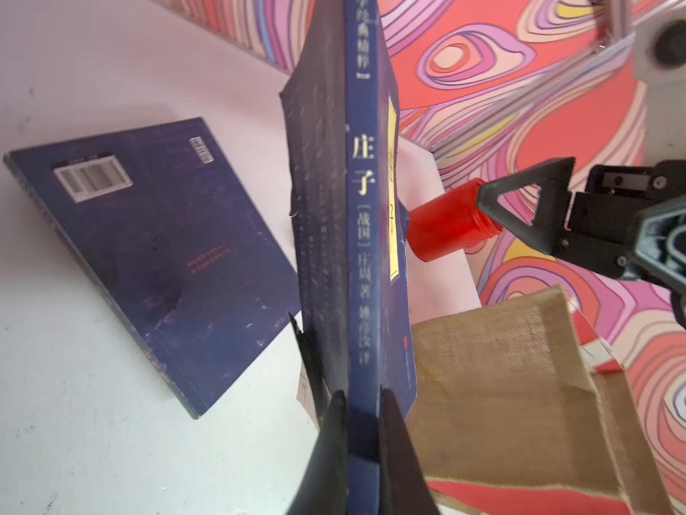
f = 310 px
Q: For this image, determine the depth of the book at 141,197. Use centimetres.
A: It's 23.2 centimetres away.
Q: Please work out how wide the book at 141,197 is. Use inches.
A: I'd put it at 5.5 inches.
